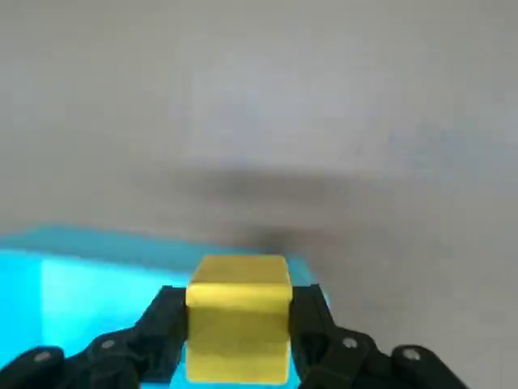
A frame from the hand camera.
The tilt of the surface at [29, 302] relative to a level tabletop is 83 degrees.
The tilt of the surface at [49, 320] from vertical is 89 degrees.
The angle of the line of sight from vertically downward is 11 degrees.
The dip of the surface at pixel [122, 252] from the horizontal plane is 85 degrees.
